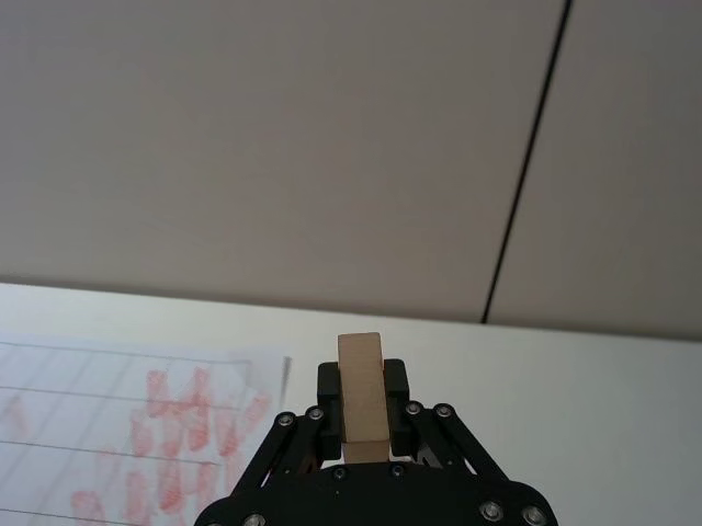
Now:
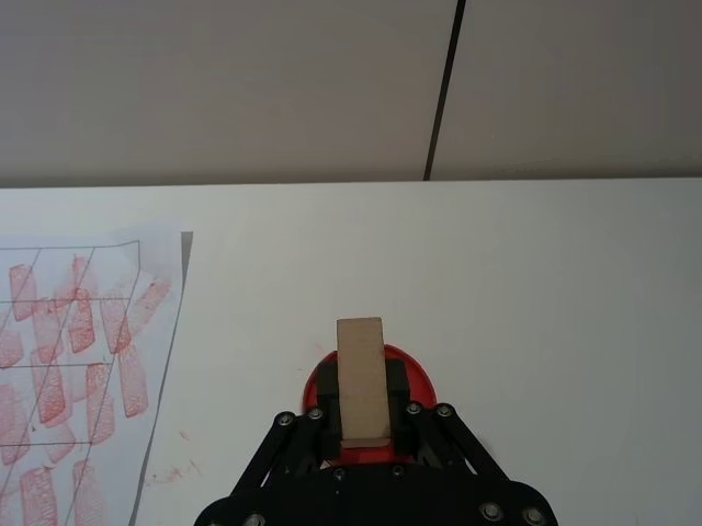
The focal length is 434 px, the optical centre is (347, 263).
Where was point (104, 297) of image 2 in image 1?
[218, 406]
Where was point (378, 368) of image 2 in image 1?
moved
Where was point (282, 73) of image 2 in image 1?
[377, 243]
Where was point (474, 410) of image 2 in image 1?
out of view
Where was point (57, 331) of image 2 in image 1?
[180, 430]
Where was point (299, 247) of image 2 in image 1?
hidden
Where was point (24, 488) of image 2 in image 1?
out of view
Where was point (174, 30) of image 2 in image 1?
[304, 212]
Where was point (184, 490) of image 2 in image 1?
out of view
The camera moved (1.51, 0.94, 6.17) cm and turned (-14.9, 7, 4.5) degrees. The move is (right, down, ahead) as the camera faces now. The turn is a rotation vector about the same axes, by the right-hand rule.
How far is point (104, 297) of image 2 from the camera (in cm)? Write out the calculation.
In image 1: (218, 406)
Lens distortion: small
Corrected for the turn = (218, 406) rotated by (14.9, -7, -4.5) degrees = (174, 303)
Shift in x = 174 - 104 = 70 px
Pixels from centre = 174 - 347 = -173 px
Depth = (focal length · move right - pixels from centre · move ahead) / shift = (434 · 1.51 - (-173) · 6.17) / 70 = (655.34 - (-1067.41)) / 70 = 1722.75 / 70 = 24.6 cm
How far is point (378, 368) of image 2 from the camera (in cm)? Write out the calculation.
In image 1: it moved, so can't triangulate
Depth by eye ≈ 16.0 cm
